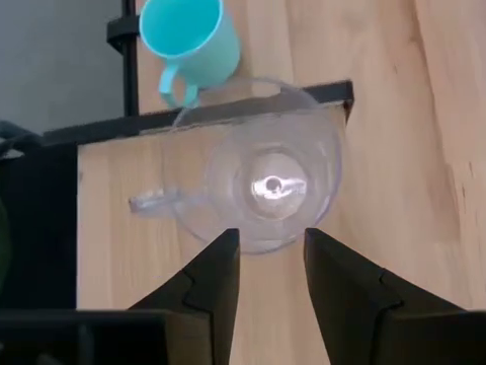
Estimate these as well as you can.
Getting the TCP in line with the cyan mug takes 3 in left and 3 in up.
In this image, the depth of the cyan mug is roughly 14 in.
